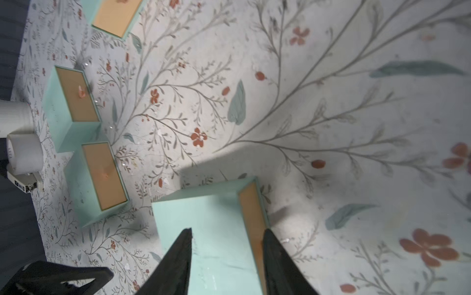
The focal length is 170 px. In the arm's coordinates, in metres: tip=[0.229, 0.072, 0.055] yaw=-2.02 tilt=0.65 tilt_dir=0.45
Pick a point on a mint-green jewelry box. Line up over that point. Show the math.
Mint-green jewelry box: pixel (71, 133)
Spot straight below the gripper: (238, 229)
Offset right in the picture ≈ -0.281 m
Offset up in the picture ≈ 0.052 m
Picture right, in the arm's axes = (cos(yaw), sin(yaw)) = (cos(-2.02), sin(-2.02)) = (-0.434, -0.901)
Picture up, in the arm's axes = (-sin(yaw), cos(yaw)) = (0.901, -0.434)
Move = offset right × picture right + offset up × picture up = -0.281 × (-0.434, -0.901) + 0.052 × (0.901, -0.434) = (0.169, 0.231) m
New position = tip + move = (0.229, 0.072) + (0.169, 0.231) = (0.398, 0.303) m
Distance to move = √(0.169² + 0.231²) = 0.286 m
Lined up before moving (within 0.02 m)? 0.286 ≥ 0.02, so no
